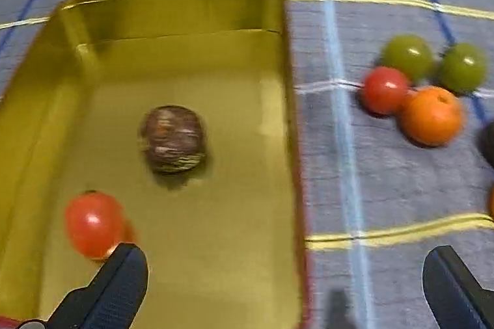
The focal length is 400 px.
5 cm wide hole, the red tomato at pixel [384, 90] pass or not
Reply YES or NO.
YES.
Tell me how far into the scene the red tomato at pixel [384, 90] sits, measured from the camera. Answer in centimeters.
23.8 cm.
